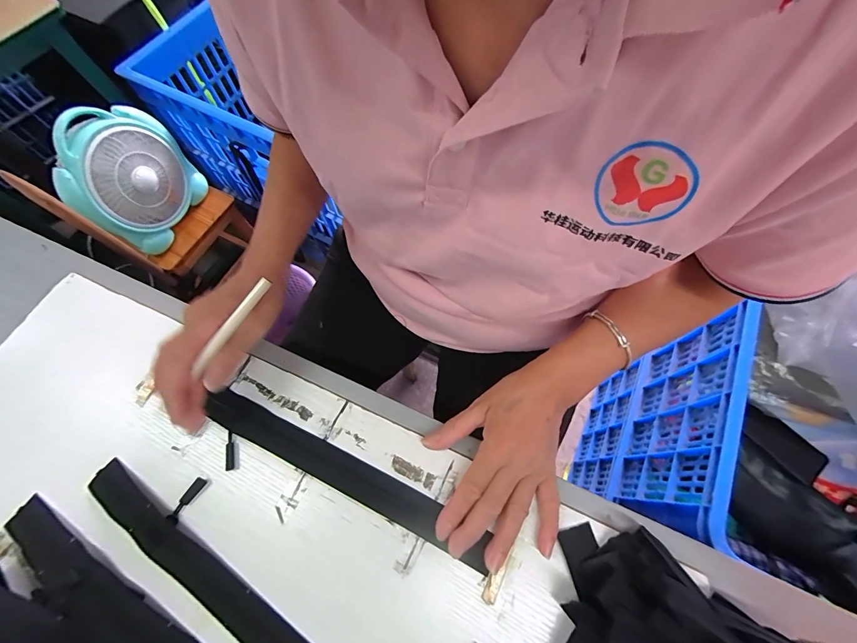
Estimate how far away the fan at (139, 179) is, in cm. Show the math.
Opposite edges: (54, 122), (186, 214)
Actual size ≈ 32.1 cm
Size in the image = √((186 − 54)² + (214 − 122)²) = 161 px
Focal length ≈ 370 px
Distance from the camera = focal length × actual size ÷ size in the image = 370 × 32.1 ÷ 161 = 73.8 cm
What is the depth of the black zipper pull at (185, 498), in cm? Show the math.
Opposite edges: (206, 478), (170, 523)
Actual size ≈ 5.1 cm
Size in the image = √((206 − 170)² + (523 − 478)²) = 58 px
Distance from the camera = focal length × actual size ÷ size in the image = 370 × 5.1 ÷ 58 = 32.5 cm
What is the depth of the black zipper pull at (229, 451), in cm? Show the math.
Opposite edges: (229, 430), (229, 471)
Actual size ≈ 3.8 cm
Size in the image = 471 − 430 = 41 px
Distance from the camera = focal length × actual size ÷ size in the image = 370 × 3.8 ÷ 41 = 34.3 cm
